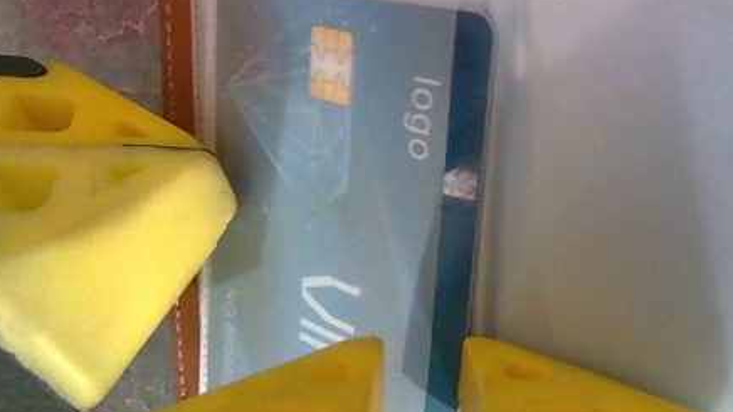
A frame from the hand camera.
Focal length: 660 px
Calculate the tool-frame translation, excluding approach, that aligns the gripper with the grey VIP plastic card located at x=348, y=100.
In the gripper's frame, pointing the fingers straight at the grey VIP plastic card located at x=348, y=100 calls for a shift of 0.012 m to the left and 0.031 m up.
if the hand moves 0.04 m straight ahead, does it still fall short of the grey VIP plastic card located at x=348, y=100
No
